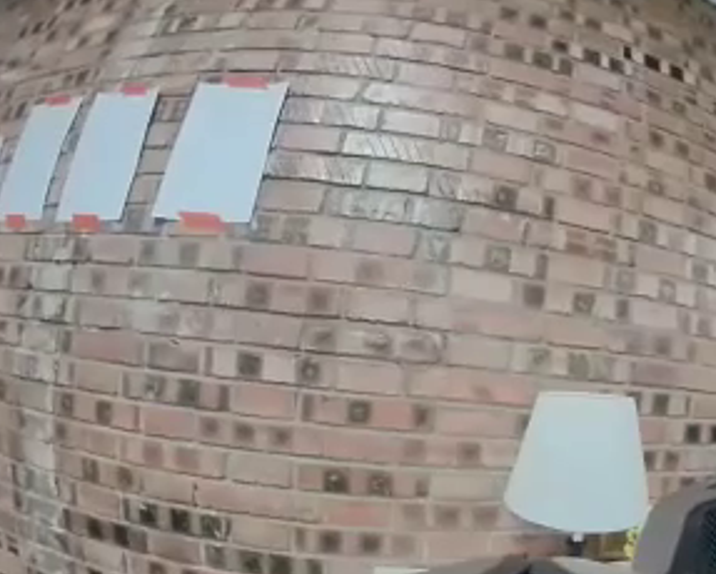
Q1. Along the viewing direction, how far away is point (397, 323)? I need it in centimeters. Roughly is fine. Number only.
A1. 67

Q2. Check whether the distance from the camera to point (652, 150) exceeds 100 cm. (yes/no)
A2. no

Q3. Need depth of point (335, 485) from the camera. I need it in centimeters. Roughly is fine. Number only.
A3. 63

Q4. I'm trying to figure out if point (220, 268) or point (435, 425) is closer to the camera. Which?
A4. point (435, 425)

